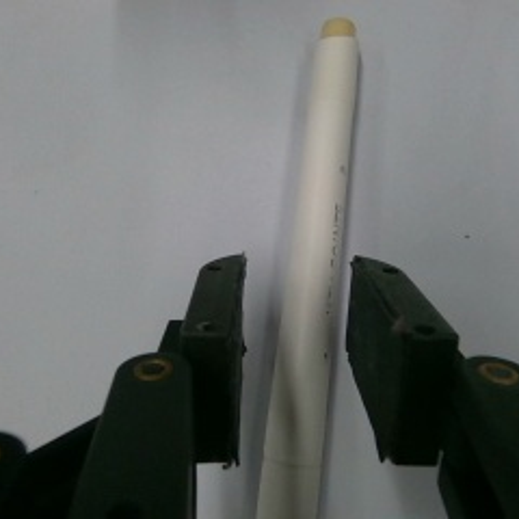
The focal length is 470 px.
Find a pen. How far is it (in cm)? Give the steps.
Pixel: (318, 249)
Opposite edges: (288, 266), (338, 272)
Apparent size = √((338 - 288)² + (272 - 266)²) = 50 px
True size ≈ 1.2 cm
Depth = focal length · true size / apparent size = 470 · 1.2 / 50 = 11.3 cm
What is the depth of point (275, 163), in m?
0.135
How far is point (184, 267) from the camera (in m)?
0.128
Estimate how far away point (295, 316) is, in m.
0.109
